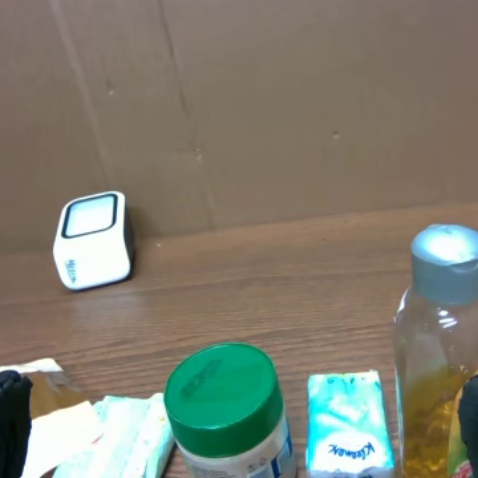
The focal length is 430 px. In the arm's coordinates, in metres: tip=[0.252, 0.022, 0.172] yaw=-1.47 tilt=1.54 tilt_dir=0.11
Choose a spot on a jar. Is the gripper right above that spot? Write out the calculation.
Jar: pixel (223, 402)
Going straight down, the gripper lands: below the image
Offset right in the image ≈ -0.036 m
Offset up in the image ≈ 0.096 m
Image right, in the arm's axes = (cos(yaw), sin(yaw)) = (cos(-1.47), sin(-1.47)) = (0.101, -0.995)
Image up, in the arm's axes = (-sin(yaw), cos(yaw)) = (0.995, 0.101)
Move = offset right * image right + offset up * image up = -0.036 * (0.101, -0.995) + 0.096 * (0.995, 0.101) = (0.092, 0.046) m
New position = tip + move = (0.252, 0.022) + (0.092, 0.046) = (0.344, 0.068) m
Length of the move = sqrt(0.092^2 + 0.046^2) = 0.103 m
Lined up (within 0.02 m)? 0.103 >= 0.02, so no
